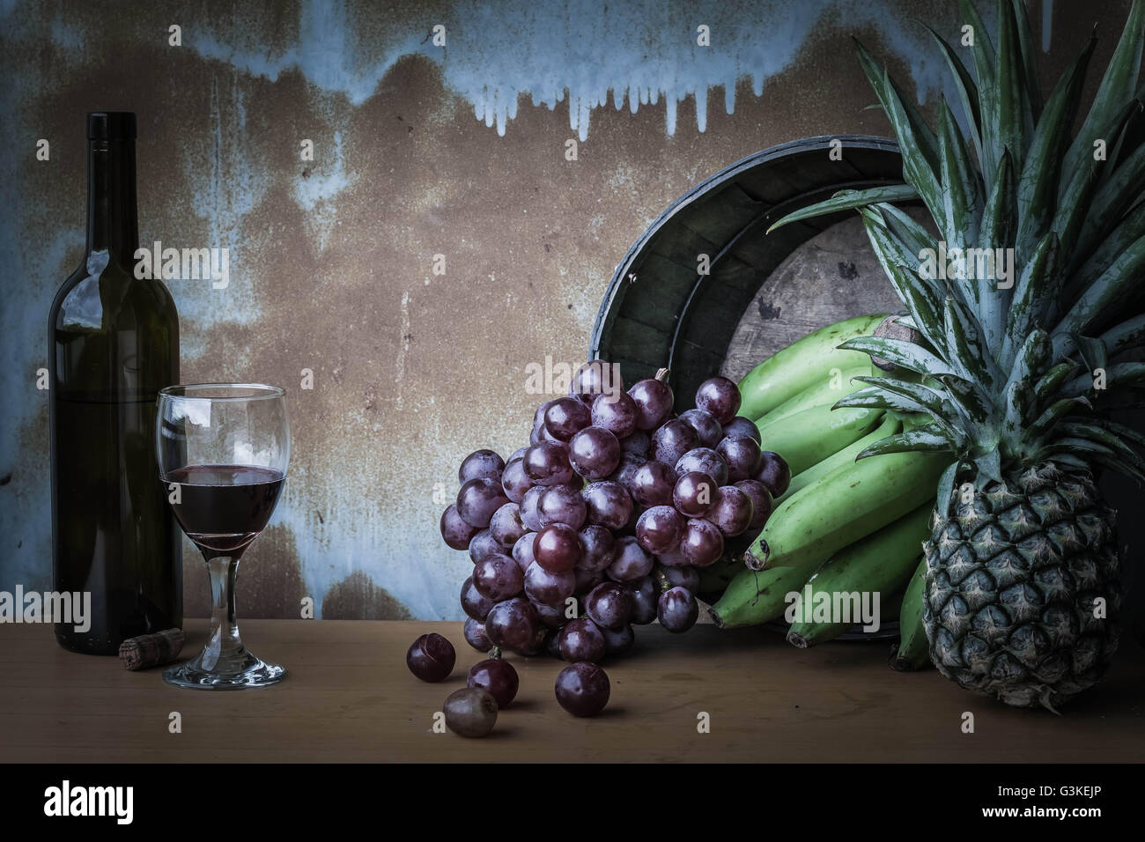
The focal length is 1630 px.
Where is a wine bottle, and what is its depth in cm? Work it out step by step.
Position in the image: (113, 418)
Edge pixels: (107, 111), (113, 652)
Size in pixels = √((113 − 107)² + (652 − 111)²) = 541 px
True size ≈ 30.0 cm
Depth = focal length × true size ÷ size in pixels = 1630 × 30.0 ÷ 541 = 90.4 cm
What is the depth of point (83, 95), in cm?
104.6
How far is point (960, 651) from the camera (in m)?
0.809
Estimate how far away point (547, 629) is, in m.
0.911
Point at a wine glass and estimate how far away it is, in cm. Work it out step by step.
Position in the image: (222, 504)
Edge pixels: (222, 383), (225, 688)
Size in pixels = √((225 − 222)² + (688 − 383)²) = 305 px
True size ≈ 16.1 cm
Depth = focal length × true size ÷ size in pixels = 1630 × 16.1 ÷ 305 = 86.0 cm
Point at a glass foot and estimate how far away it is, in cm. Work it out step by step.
Position in the image: (225, 673)
Edge pixels: (163, 675), (285, 670)
Size in pixels = √((285 − 163)² + (675 − 670)²) = 122 px
True size ≈ 6.5 cm
Depth = focal length × true size ÷ size in pixels = 1630 × 6.5 ÷ 122 = 86.8 cm
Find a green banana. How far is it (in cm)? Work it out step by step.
Position in the image: (845, 507)
Edge pixels: (744, 560), (949, 455)
Size in pixels = √((949 − 744)² + (560 − 455)²) = 230 px
True size ≈ 12.6 cm
Depth = focal length × true size ÷ size in pixels = 1630 × 12.6 ÷ 230 = 89.3 cm
